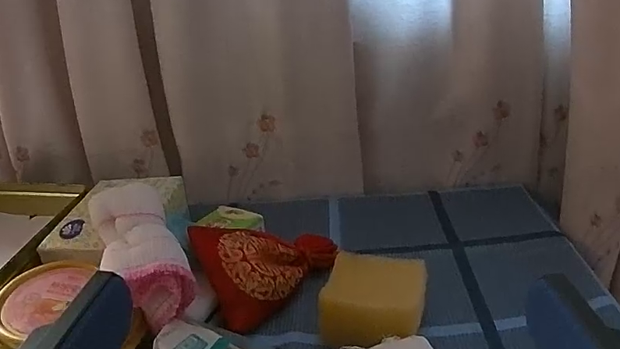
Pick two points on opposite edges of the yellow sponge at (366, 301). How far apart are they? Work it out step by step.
Real size ≈ 6.5 cm
Opposite edges: (318, 297), (424, 307)
Size in pixels = √((424 - 318)² + (307 - 297)²) = 106 px
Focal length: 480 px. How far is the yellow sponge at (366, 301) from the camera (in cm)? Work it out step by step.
Depth = focal length · real size / size in pixels = 480 · 6.5 / 106 = 29.4 cm
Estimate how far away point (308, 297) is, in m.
0.344
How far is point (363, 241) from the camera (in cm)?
41.6
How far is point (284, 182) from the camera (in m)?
0.500
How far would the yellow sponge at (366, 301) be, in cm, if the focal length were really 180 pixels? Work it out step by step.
Depth = focal length · real size / size in pixels = 180 · 6.5 / 106 = 11.0 cm
